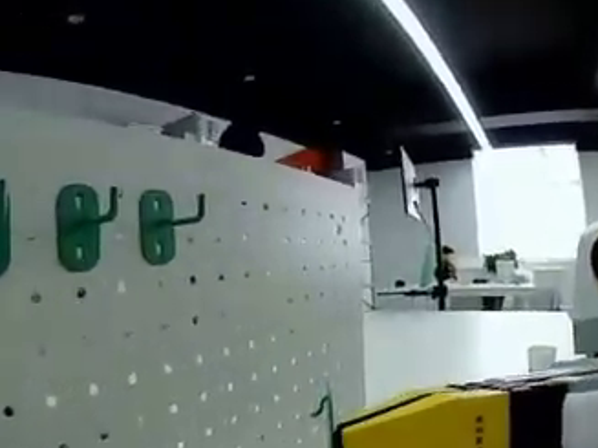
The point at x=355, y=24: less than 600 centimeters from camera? yes
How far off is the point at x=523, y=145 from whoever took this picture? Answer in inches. 190.6 inches
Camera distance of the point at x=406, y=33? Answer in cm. 245.8 centimeters
